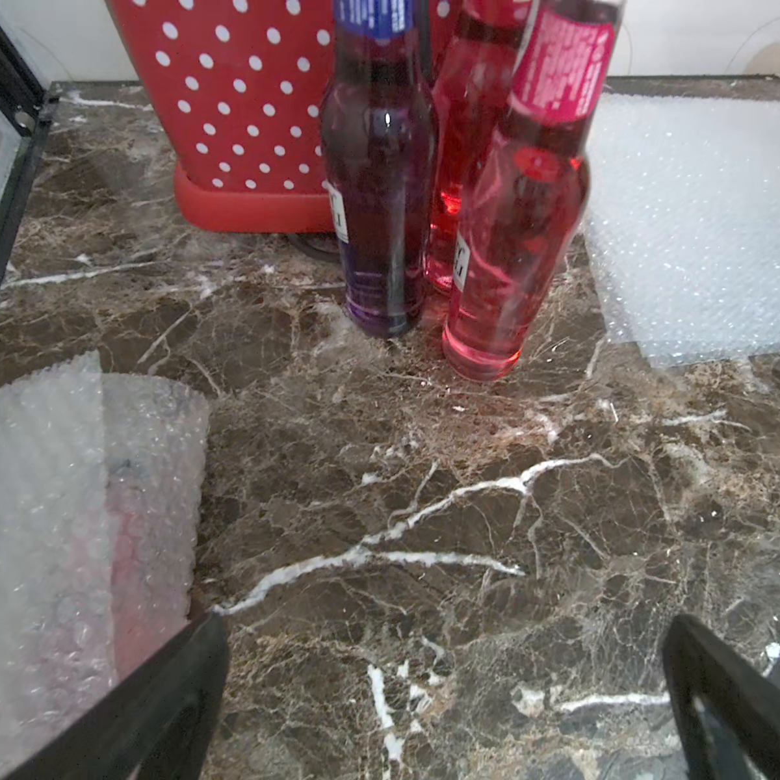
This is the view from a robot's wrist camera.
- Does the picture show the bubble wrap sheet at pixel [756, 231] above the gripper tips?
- Yes.
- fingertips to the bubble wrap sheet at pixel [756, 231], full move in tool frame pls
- Right by 26.1 cm, up by 3.4 cm, forward by 31.8 cm.
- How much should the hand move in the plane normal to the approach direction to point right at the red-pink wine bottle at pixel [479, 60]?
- Right by 1.5 cm, up by 12.3 cm.
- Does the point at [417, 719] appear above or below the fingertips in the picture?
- Below.
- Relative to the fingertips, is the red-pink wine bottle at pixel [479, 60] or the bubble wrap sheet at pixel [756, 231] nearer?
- The red-pink wine bottle.
